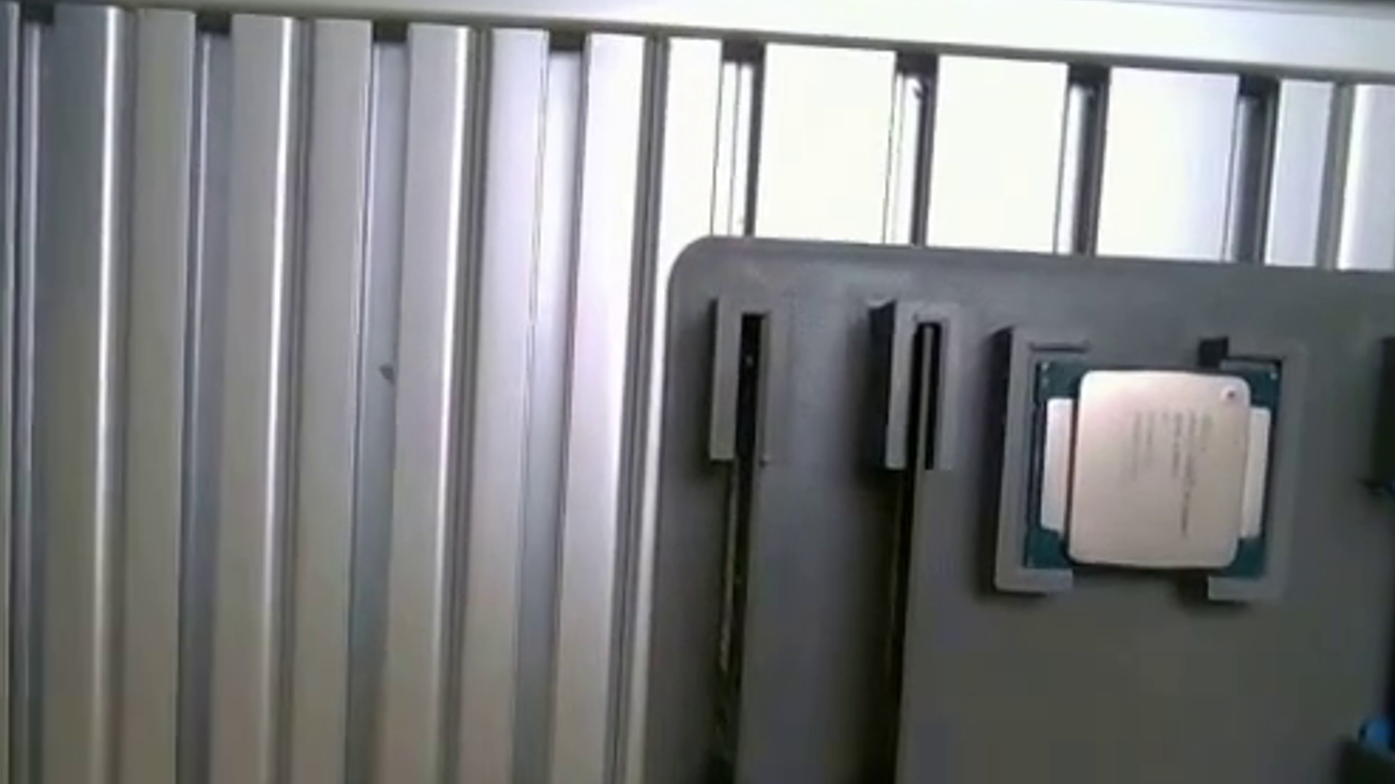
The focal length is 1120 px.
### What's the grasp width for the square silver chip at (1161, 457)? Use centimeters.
I'd say 3.8 centimeters.

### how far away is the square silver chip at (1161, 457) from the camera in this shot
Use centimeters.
I'd estimate 24.0 centimeters.

